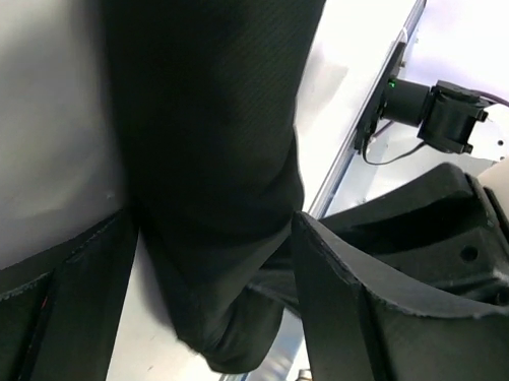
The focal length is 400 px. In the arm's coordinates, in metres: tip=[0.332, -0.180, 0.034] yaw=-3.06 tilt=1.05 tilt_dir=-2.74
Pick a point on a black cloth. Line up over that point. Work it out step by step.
Black cloth: pixel (211, 8)
Going straight down, the gripper lands at: (154, 194)
Offset right in the picture ≈ -0.015 m, ignoring height (the point only appears right of the landing spot because of the viewpoint)
Offset up in the picture ≈ 0.078 m
Picture right, in the arm's axes = (cos(yaw), sin(yaw)) = (cos(-3.06), sin(-3.06)) = (-0.997, -0.082)
Picture up, in the arm's axes = (-sin(yaw), cos(yaw)) = (0.082, -0.997)
Move = offset right · picture right + offset up · picture up = -0.015 · (-0.997, -0.082) + 0.078 · (0.082, -0.997) = (0.021, -0.077) m
Target = tip + move = (0.332, -0.180) + (0.021, -0.077) = (0.353, -0.257) m
Distance to move = √(0.021² + (-0.077)²) = 0.080 m
Lined up before the move (within 0.02 m)? 0.080 ≥ 0.02, so no
